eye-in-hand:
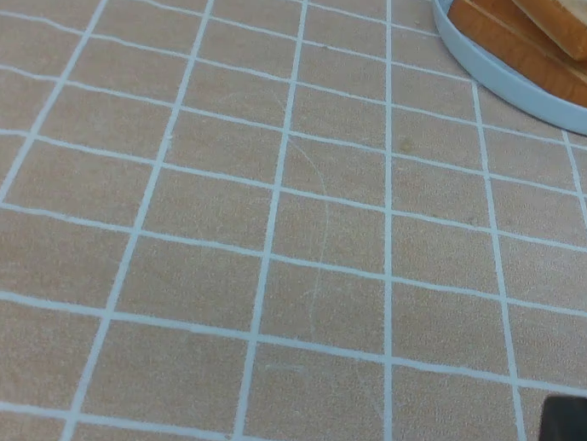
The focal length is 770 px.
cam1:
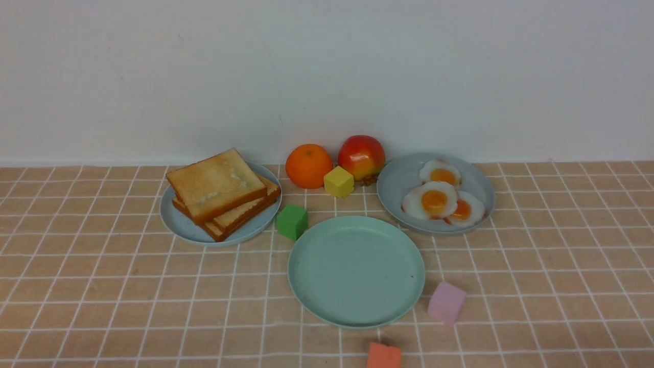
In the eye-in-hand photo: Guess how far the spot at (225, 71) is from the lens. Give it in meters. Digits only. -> 0.396
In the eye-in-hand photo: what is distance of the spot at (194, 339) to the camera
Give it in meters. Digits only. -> 0.263
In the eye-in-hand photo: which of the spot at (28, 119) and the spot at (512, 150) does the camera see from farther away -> spot at (512, 150)
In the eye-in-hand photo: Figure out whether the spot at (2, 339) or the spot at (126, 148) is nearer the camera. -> spot at (2, 339)
